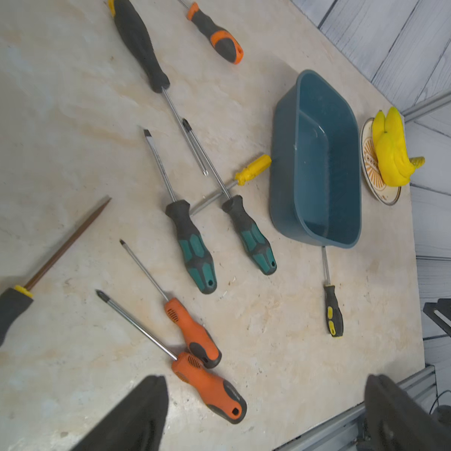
State whether the small orange-handled screwdriver at (218,393) lies to the right or left of the brown shaft at (31,284) as seen in the image. -> right
For moving the brown shaft at (31,284) to the small orange-handled screwdriver at (218,393), state the direction in the image: up or down. -> down
Picture the gripper moving 8 cm forward the way it points: would its fingertips end up short of the small orange-handled screwdriver at (218,393)? (Y/N) -> Y
